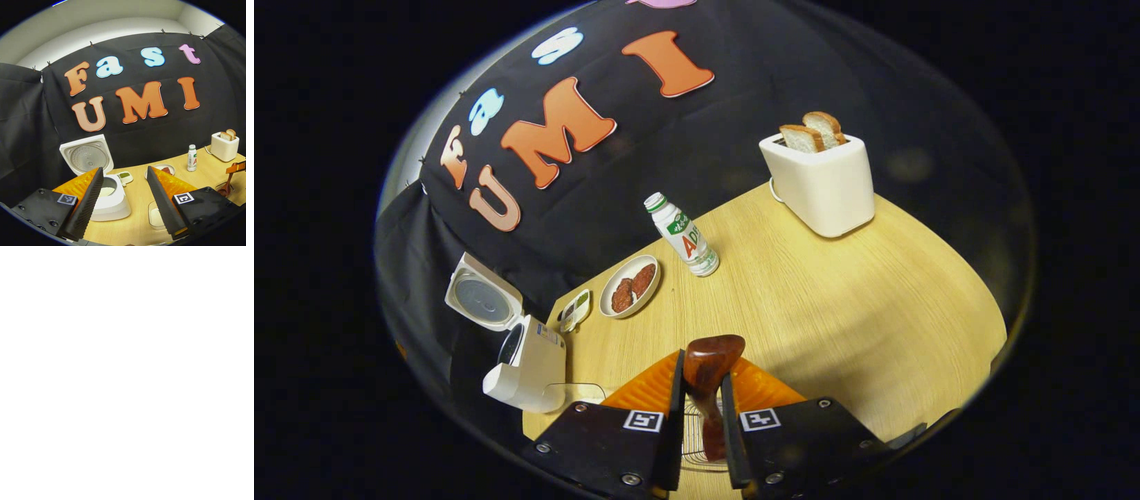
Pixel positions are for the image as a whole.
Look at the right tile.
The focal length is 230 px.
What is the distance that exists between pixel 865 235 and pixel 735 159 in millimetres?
424

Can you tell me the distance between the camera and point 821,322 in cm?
23.2

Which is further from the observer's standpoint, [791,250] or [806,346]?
[791,250]

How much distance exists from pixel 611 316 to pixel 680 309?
0.599 ft

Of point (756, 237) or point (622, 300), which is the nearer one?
point (756, 237)

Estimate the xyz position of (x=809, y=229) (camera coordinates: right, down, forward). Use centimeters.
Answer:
(19.7, -5.0, 36.1)

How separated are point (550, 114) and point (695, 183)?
0.53 m

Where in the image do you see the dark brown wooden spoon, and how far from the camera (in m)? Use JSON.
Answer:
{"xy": [707, 379], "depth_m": 0.102}

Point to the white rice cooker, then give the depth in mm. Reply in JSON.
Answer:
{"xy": [532, 364], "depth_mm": 310}

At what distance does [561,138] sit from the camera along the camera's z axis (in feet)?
1.55

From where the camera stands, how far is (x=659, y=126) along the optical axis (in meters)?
0.49

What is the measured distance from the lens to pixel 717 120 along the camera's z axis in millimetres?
483

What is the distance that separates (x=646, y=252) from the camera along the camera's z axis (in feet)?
2.17

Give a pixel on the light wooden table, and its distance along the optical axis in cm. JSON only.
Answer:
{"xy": [843, 298], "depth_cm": 23.6}

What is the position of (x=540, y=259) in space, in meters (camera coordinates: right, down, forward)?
(-0.695, 0.029, 0.779)

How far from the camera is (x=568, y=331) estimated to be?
553mm

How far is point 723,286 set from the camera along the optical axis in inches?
14.83

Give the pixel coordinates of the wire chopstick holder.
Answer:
(689, 434)

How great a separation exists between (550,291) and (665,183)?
2.657ft

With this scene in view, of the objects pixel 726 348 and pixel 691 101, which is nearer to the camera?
pixel 726 348

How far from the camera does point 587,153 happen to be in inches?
20.51
